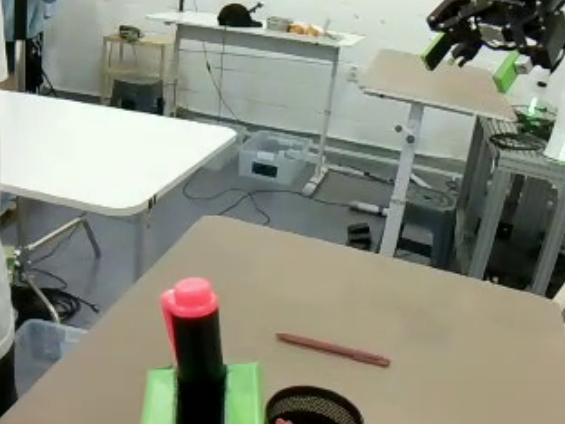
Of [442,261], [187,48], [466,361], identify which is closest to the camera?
[466,361]

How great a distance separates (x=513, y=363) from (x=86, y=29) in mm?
4521

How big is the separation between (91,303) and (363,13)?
2769 mm

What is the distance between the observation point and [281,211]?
3531 mm

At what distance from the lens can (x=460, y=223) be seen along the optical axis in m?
2.85

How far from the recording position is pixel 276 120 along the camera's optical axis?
14.815 ft

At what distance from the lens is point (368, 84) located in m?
2.47

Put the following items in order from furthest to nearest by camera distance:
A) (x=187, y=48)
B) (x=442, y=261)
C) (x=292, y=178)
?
1. (x=187, y=48)
2. (x=292, y=178)
3. (x=442, y=261)

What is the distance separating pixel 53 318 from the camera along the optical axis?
2.04 metres

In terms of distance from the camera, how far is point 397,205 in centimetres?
258.5

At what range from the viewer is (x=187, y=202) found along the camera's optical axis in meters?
3.46

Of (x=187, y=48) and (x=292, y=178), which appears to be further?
(x=187, y=48)

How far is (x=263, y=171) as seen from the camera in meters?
3.91

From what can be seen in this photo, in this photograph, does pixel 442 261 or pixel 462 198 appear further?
pixel 462 198

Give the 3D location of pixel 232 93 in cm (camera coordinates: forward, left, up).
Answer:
(450.8, 33.6, 82.4)

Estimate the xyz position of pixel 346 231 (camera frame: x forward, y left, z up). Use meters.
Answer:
(3.425, -0.338, -0.098)

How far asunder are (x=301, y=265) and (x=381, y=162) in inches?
136.25

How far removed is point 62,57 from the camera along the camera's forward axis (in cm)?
480.1

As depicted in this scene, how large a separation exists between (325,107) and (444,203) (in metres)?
1.62

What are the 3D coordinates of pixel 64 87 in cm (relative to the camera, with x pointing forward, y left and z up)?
(488.7, 169.0, 98.6)

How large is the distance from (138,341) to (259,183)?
3126mm

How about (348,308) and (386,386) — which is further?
(348,308)

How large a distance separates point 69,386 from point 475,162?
2.60 metres
